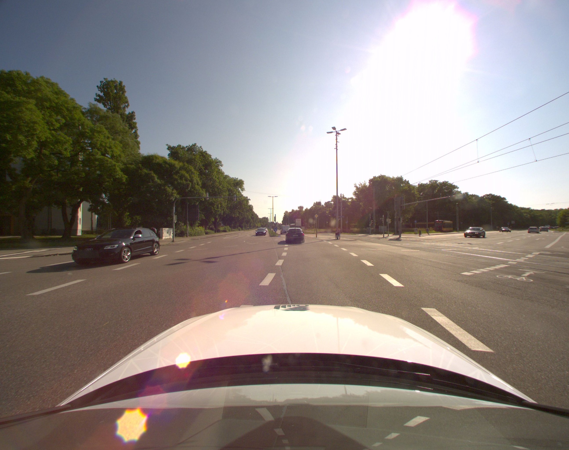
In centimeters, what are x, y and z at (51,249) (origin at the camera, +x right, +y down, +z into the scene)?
(-1964, 210, 1764)

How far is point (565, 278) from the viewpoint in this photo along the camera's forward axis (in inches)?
266

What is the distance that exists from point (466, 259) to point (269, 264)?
10522 mm

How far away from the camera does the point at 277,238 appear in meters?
30.4

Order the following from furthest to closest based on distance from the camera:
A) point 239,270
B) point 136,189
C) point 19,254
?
1. point 136,189
2. point 19,254
3. point 239,270

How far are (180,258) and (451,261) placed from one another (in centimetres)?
1362

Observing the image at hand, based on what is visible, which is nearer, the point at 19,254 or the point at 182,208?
the point at 19,254

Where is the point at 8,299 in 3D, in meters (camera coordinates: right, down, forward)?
(-6.29, 1.68, 4.79)

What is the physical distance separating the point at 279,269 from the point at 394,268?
4.29 metres

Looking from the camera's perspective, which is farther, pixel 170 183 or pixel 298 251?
pixel 170 183

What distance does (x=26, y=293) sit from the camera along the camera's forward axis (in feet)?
17.3

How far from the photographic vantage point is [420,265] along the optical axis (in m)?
8.92

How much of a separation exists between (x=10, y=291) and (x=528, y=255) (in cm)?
2255

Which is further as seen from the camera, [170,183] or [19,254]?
[170,183]

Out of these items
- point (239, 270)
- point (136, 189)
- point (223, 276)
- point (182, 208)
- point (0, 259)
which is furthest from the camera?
point (182, 208)

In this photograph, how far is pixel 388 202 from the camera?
65.3 m

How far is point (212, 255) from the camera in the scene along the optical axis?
12.3 meters

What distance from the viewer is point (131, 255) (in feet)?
33.7

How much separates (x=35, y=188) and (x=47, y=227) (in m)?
19.4

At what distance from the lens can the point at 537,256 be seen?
12.3 m

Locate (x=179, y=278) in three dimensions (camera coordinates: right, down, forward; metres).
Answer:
(-3.44, 1.68, 6.69)

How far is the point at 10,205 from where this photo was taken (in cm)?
2287

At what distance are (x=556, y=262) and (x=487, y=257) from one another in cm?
243
